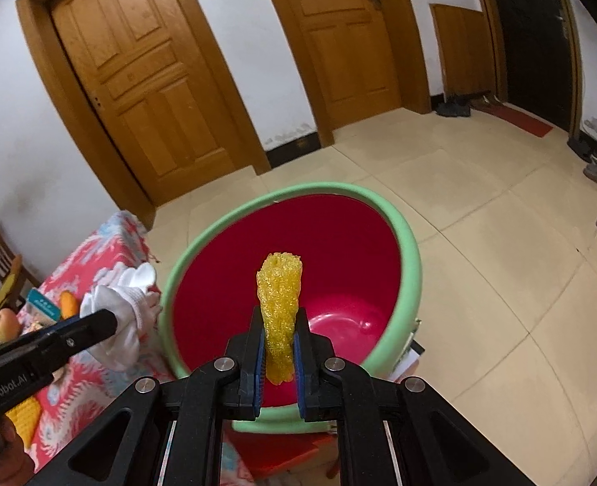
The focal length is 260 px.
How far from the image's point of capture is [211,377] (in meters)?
0.068

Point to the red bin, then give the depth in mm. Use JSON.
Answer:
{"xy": [245, 262], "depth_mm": 331}

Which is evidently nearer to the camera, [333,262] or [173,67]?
[333,262]

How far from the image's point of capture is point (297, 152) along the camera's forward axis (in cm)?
153.8

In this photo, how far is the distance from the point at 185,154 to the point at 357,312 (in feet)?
5.164

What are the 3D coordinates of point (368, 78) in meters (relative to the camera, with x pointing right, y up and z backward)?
(0.531, 1.196, -1.570)

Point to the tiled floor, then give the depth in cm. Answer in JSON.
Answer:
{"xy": [496, 233], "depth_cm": 76.6}

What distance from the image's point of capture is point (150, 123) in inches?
52.55

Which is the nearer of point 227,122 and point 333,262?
point 333,262

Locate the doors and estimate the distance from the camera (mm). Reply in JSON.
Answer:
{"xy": [153, 86], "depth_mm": 1187}

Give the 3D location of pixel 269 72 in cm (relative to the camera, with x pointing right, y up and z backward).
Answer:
(-14.3, 92.9, -118.8)

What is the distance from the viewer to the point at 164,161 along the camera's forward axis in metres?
1.521

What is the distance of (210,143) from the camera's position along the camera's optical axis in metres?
1.537

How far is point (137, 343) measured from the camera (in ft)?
0.476

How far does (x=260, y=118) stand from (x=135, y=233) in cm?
115.9

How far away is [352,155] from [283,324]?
57.02 inches

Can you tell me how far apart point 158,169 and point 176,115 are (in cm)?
40.3

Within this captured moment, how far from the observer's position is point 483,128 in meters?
1.295

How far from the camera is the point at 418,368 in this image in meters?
0.563
